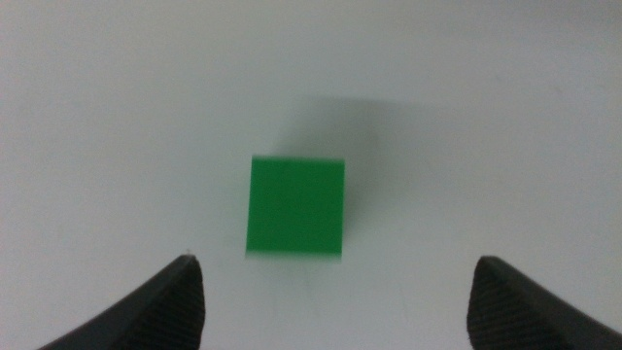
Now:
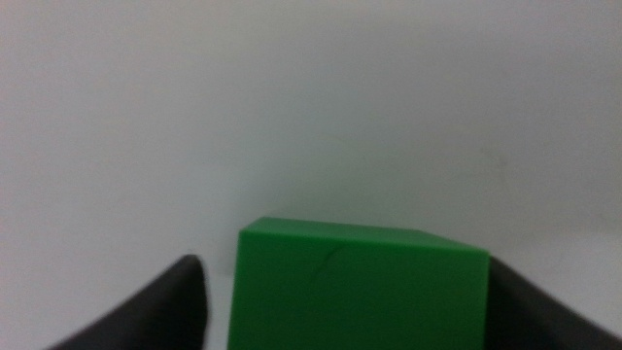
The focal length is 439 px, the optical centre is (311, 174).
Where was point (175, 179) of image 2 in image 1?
[222, 150]
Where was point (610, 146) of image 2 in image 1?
[432, 127]
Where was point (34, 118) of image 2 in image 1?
[155, 124]
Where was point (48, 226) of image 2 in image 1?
[163, 173]
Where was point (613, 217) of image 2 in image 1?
[435, 161]
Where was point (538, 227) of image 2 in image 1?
[398, 167]
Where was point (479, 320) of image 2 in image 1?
on the gripper
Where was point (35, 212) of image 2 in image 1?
[157, 167]
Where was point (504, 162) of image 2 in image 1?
[379, 137]
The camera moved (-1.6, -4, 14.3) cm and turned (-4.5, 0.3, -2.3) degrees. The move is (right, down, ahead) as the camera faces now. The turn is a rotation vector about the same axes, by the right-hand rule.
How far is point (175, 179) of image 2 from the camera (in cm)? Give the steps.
Same point in image 1: (222, 150)
Lens distortion: small
Corrected for the turn = (222, 150) rotated by (4.5, -0.3, 2.3) degrees = (221, 112)
Parallax in y = 112 - 179 = -67 px
Pixels from centre = 112 - 174 = -62 px
Depth = (focal length × move down - pixels from centre × move ahead) / parallax = (439 × (-4) - (-62) × 14.3) / (-67) = (-1756 - (-886.6)) / (-67) = -869.4 / (-67) = 13.0 cm
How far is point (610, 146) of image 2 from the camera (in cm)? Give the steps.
Same point in image 1: (432, 127)
Lens distortion: small
Corrected for the turn = (432, 127) rotated by (4.5, -0.3, 2.3) degrees = (433, 97)
Parallax in x = 433 - 610 = -177 px
Pixels from centre = 433 - 311 = 122 px
Depth = (focal length × move right - pixels from centre × move ahead) / parallax = (439 × (-1.6) - 122 × 14.3) / (-177) = (-702.4 - 1744.6) / (-177) = -2447 / (-177) = 13.8 cm
